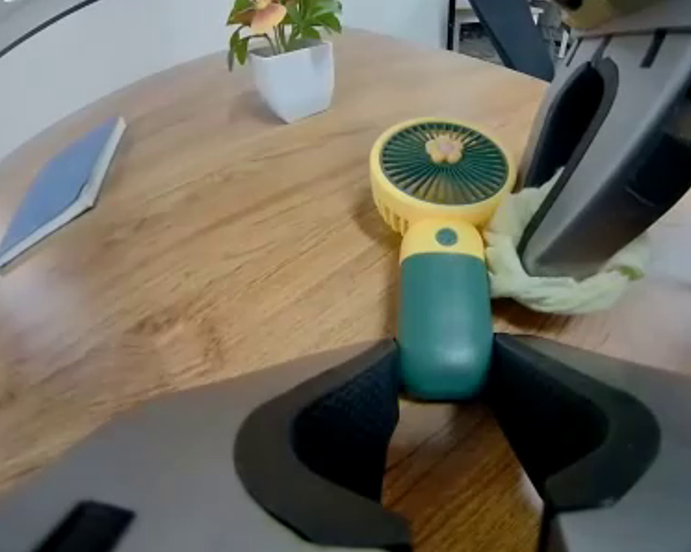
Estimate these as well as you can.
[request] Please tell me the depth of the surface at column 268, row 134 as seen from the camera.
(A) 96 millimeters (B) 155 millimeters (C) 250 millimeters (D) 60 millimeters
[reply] (C)
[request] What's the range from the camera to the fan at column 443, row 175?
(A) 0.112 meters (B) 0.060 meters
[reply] (A)
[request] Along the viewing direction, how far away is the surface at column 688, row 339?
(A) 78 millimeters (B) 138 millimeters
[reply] (A)
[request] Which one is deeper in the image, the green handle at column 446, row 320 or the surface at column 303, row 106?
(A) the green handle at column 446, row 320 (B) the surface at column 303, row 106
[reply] (B)
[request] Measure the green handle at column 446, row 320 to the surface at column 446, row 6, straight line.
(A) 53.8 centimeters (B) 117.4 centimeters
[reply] (B)
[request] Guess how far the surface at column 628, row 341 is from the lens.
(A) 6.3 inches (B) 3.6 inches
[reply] (B)
